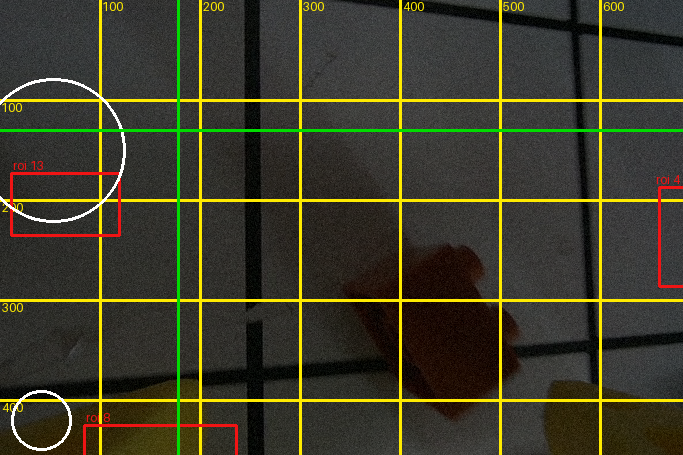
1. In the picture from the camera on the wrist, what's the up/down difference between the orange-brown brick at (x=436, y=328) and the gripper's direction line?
15 mm up
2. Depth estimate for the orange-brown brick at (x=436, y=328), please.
92 mm
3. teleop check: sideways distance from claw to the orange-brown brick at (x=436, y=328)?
13 mm right
